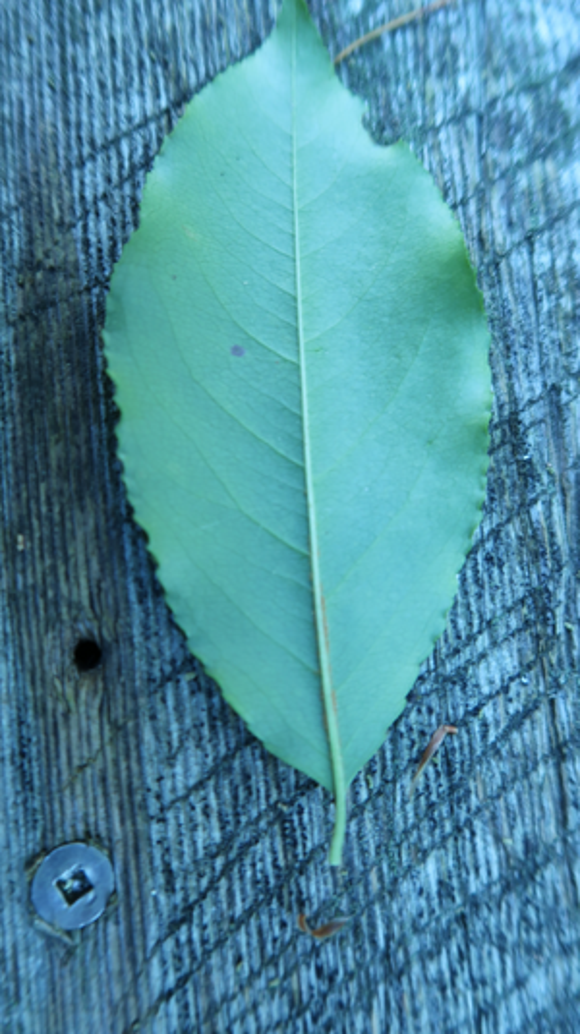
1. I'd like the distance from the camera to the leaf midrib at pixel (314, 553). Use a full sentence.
The distance between the lens and the leaf midrib at pixel (314, 553) is 9.2 cm.
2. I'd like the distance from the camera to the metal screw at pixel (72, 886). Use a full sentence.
The distance between the lens and the metal screw at pixel (72, 886) is 9.7 cm.
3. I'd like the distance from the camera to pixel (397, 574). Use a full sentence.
The distance between the lens and pixel (397, 574) is 9.4 cm.
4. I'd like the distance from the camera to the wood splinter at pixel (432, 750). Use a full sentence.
The distance between the lens and the wood splinter at pixel (432, 750) is 10.1 cm.
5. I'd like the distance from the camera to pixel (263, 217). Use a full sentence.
The distance between the lens and pixel (263, 217) is 9.1 cm.
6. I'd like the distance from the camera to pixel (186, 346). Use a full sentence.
The distance between the lens and pixel (186, 346) is 9.0 cm.
